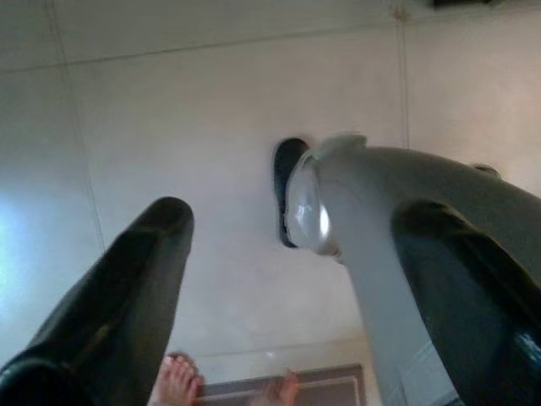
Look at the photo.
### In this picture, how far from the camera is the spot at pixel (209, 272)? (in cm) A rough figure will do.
64 centimetres

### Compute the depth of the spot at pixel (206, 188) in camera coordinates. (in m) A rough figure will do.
0.61 metres

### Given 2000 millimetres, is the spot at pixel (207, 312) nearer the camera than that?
Yes

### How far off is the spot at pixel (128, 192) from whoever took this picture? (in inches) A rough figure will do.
24 inches

